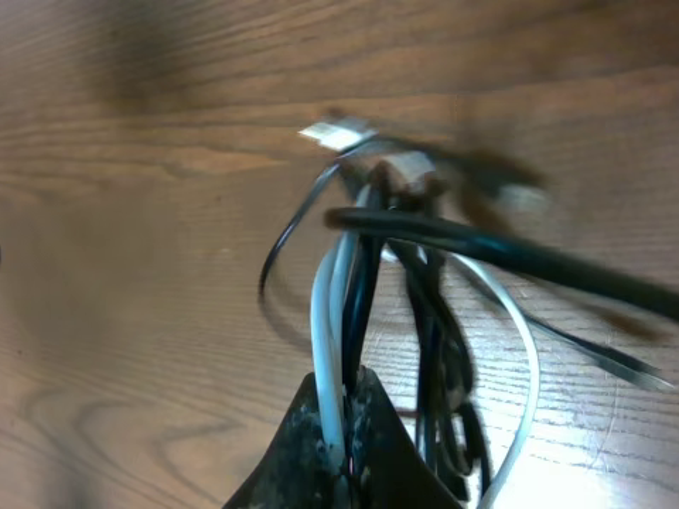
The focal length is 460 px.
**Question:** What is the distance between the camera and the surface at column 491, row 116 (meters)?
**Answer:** 0.226 metres.

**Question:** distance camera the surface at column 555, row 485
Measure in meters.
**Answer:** 0.235 metres.

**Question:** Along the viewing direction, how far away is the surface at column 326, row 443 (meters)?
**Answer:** 0.068 metres.

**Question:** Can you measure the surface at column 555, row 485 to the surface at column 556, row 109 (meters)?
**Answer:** 0.187 metres.

